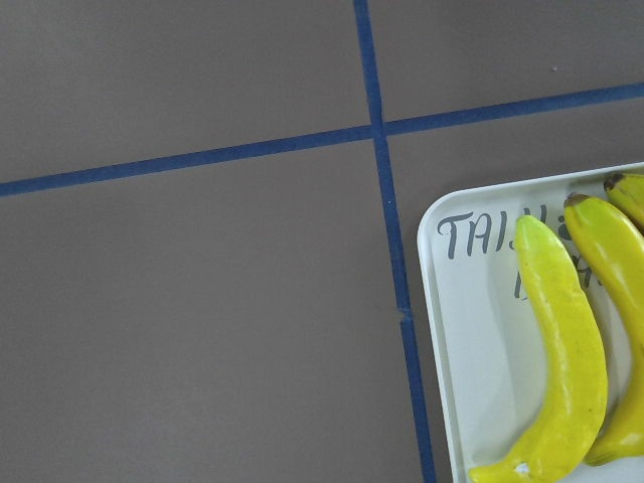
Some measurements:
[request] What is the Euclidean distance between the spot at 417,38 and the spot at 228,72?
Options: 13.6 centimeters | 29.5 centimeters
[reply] 13.6 centimeters
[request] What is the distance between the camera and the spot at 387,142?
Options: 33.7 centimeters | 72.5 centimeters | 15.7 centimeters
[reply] 33.7 centimeters
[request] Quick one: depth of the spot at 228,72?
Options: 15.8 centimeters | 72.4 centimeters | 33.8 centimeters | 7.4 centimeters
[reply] 33.8 centimeters
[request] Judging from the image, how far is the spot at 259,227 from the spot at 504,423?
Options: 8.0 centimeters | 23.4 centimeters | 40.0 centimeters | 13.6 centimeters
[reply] 23.4 centimeters
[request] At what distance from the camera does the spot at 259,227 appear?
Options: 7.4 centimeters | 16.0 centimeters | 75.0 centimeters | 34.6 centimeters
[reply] 34.6 centimeters
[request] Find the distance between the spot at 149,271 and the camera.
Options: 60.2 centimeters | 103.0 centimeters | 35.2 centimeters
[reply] 35.2 centimeters
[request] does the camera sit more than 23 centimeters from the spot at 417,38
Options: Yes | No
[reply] Yes
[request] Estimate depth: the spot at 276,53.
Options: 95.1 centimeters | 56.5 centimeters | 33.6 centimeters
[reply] 33.6 centimeters
